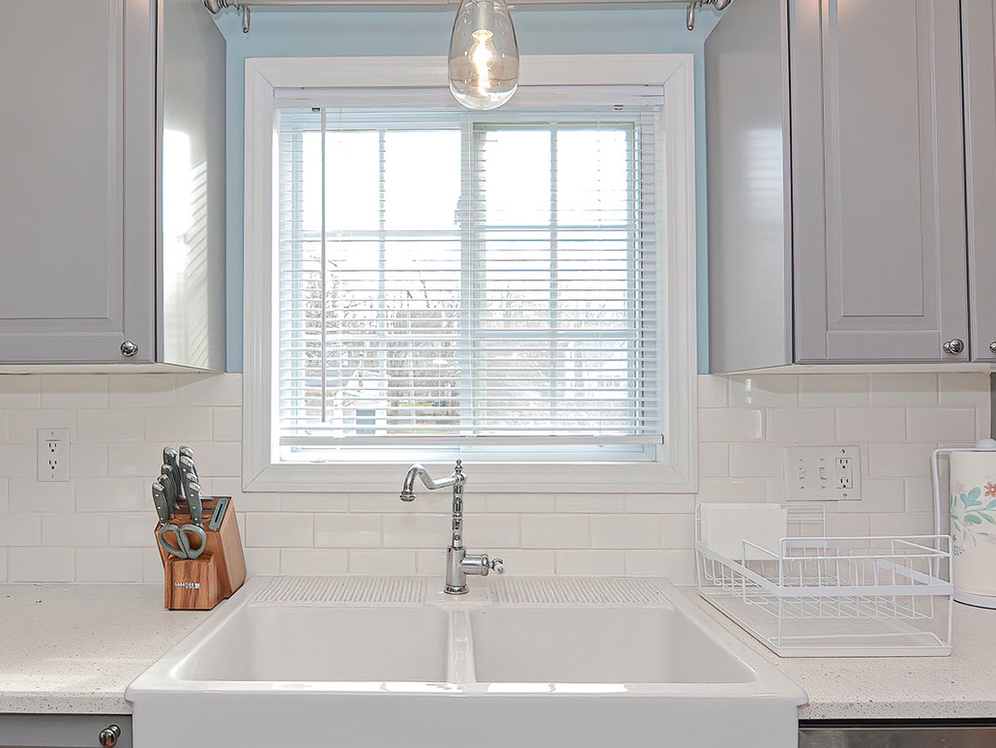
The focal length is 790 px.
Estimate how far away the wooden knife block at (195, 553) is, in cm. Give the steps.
Edges: (206, 497), (205, 609)
True span across the line of sight ≈ 22.7 cm
Span in pixels = √((206 - 205)² + (609 - 497)²) = 112 px
Depth = focal length × true span / span in pixels = 790 × 22.7 / 112 = 160.1 cm
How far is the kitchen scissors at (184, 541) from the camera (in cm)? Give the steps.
Edges: (157, 540), (206, 540)
True span across the line of sight ≈ 9.9 cm
Span in pixels = 206 - 157 = 49 px
Depth = focal length × true span / span in pixels = 790 × 9.9 / 49 = 159.6 cm
